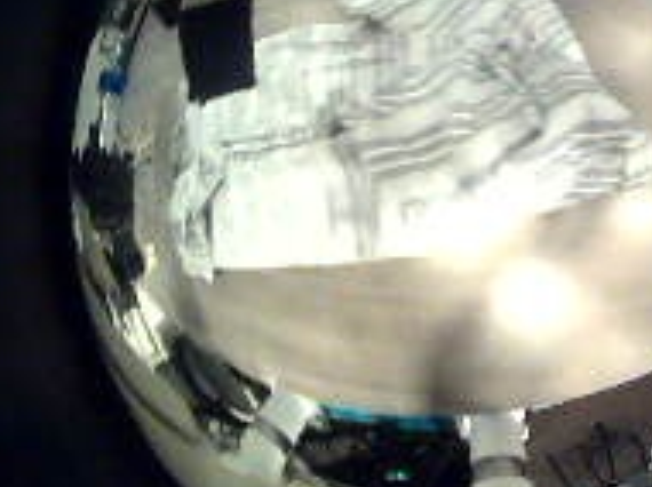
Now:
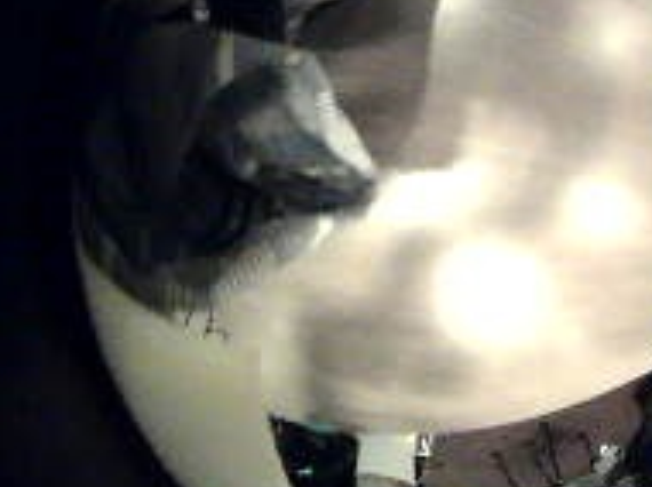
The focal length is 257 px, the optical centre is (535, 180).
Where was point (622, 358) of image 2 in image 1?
out of view
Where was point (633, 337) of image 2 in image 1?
out of view
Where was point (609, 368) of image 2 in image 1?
out of view
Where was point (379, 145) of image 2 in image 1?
hidden
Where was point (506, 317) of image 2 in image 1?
[624, 284]
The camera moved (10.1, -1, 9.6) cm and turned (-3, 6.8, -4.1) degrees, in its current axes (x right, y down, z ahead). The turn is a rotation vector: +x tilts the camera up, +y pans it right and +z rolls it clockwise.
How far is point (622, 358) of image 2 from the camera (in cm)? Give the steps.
Same point in image 1: out of view, so can't triangulate
Estimated depth ≈ 31.1 cm
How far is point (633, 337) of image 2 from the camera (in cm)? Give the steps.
Same point in image 1: out of view, so can't triangulate
Estimated depth ≈ 30.9 cm
